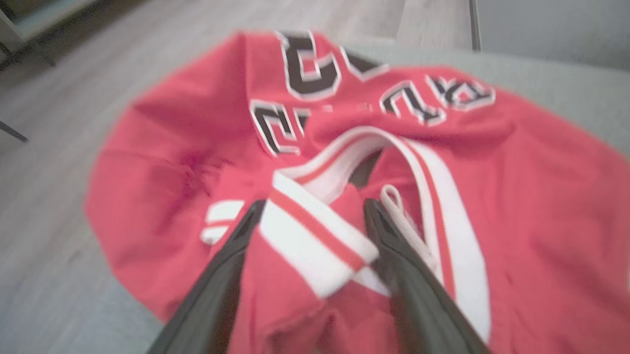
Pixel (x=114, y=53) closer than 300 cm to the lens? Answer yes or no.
yes
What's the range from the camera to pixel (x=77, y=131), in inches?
about 32.4 in
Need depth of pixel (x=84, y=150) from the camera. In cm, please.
about 76.1 cm
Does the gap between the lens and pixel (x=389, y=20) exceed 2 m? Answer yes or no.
no
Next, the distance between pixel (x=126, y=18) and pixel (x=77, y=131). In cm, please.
about 104.5 cm
